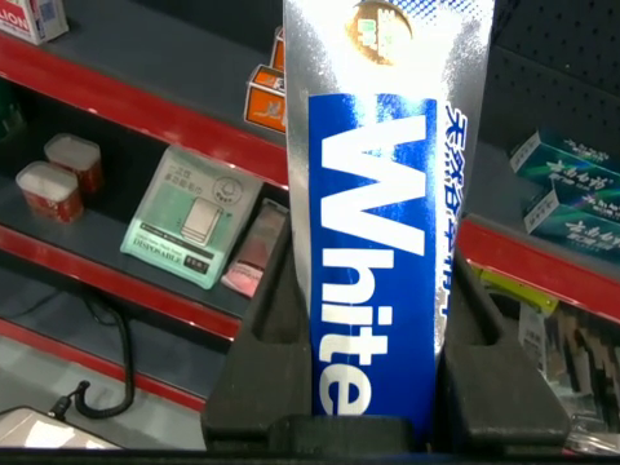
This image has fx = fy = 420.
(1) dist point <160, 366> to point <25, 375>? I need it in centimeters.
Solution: 32.4 centimeters
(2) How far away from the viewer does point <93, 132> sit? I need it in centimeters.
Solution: 88.5 centimeters
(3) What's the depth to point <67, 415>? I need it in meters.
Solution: 1.002 meters
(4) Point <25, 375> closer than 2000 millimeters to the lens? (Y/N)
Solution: Y
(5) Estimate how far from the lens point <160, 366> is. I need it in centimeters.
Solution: 105.2 centimeters
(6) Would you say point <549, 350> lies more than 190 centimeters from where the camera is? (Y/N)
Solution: N
